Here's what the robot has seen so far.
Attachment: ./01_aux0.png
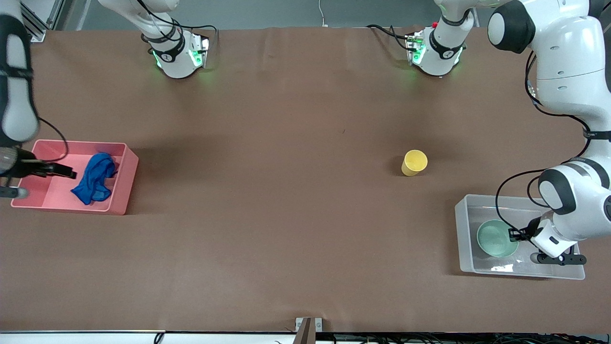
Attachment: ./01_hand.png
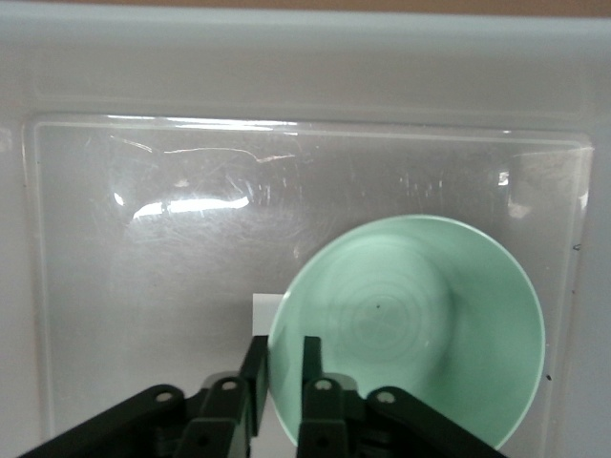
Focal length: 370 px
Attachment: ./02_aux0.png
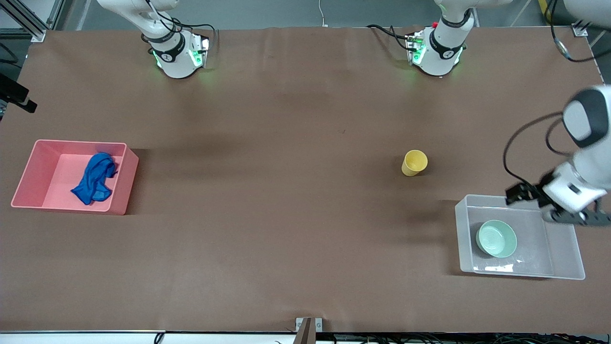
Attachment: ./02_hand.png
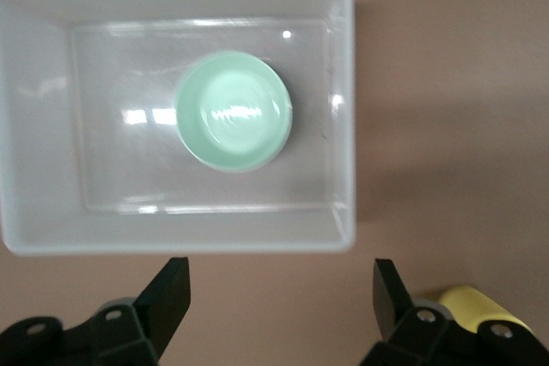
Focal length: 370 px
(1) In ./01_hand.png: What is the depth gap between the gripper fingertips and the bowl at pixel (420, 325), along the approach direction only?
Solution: approx. 4.2cm
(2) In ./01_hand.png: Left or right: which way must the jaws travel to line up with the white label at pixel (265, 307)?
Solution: left
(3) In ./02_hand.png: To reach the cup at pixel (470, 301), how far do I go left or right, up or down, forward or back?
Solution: right: 19.2cm; down: 12.6cm; forward: 22.0cm
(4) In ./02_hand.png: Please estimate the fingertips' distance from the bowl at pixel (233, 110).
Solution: approx. 28.1cm
